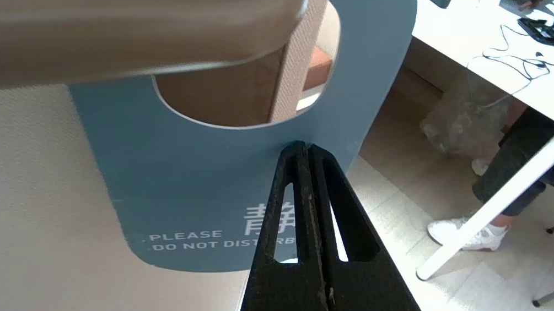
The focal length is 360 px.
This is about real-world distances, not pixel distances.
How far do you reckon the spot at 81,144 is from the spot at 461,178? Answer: About 5.8 feet apart.
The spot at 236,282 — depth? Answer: The depth is 1.3 feet.
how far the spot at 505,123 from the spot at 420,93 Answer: Estimated: 1.9 feet.
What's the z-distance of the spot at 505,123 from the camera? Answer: I'd estimate 5.1 feet.
